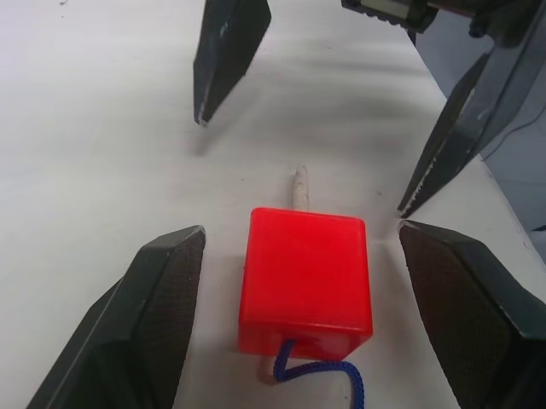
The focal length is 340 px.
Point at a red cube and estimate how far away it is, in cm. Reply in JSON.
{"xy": [305, 285], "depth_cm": 7.7}
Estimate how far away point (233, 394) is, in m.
0.085
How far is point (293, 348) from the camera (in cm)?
8.3
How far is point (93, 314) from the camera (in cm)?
6.3
